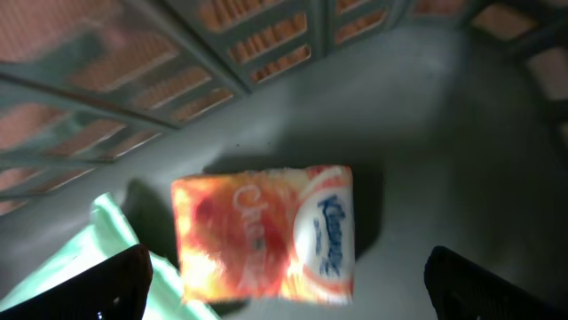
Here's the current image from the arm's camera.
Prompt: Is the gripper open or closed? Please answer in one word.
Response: Open

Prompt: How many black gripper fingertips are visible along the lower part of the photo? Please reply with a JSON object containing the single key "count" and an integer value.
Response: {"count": 2}

Prompt: Which sits closer to the camera, the spot at pixel (95, 280) or the spot located at (265, 232), in this frame?
Response: spot at pixel (95, 280)

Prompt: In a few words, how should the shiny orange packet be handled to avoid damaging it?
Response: Grip gently, without crushing it.

